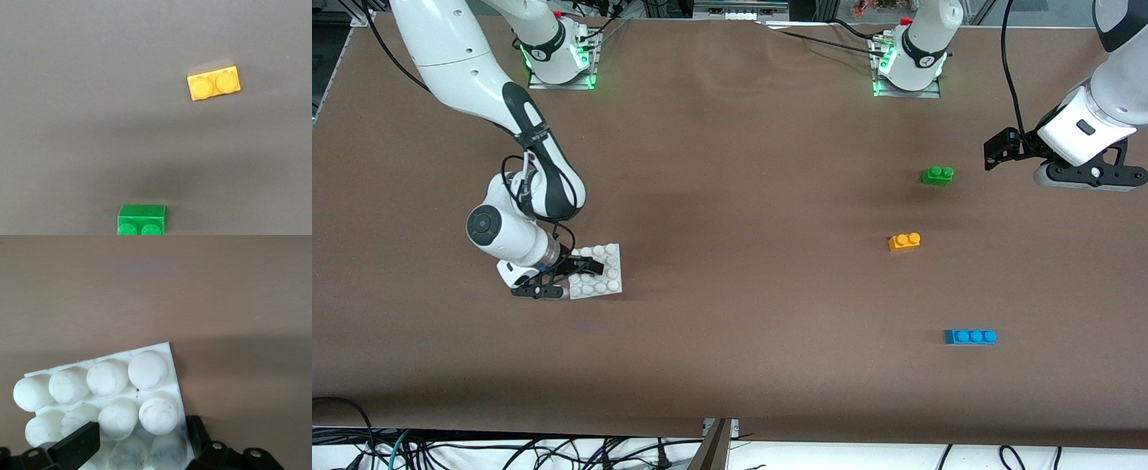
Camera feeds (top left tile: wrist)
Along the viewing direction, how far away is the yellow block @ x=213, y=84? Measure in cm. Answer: 49.5cm
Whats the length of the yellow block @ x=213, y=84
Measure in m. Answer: 0.061m
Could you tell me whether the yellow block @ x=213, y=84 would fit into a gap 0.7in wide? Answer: no
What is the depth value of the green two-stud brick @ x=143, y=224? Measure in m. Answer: 0.535m
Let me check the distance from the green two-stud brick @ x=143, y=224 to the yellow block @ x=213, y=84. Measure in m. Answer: 0.208m
